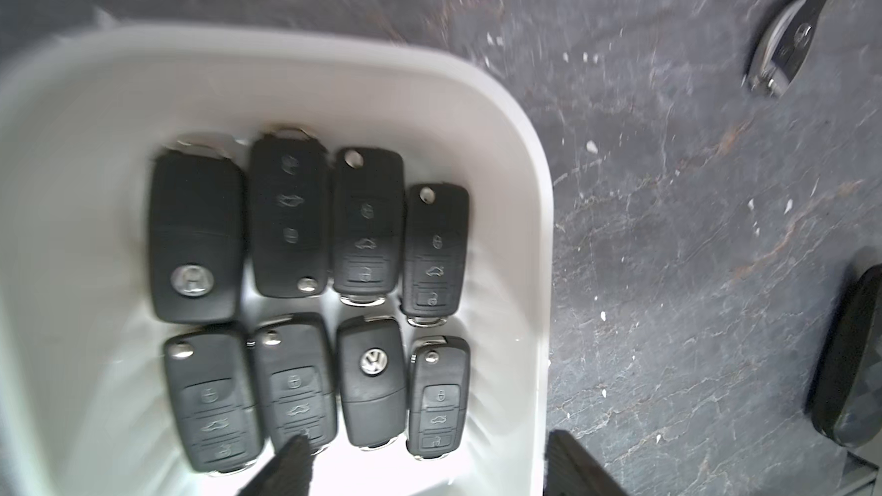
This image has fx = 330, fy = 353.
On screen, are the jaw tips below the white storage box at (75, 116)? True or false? True
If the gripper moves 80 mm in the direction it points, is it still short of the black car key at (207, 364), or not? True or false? False
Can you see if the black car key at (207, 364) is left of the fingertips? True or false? True
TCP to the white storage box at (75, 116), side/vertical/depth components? Left by 94 mm, up by 82 mm and forward by 33 mm
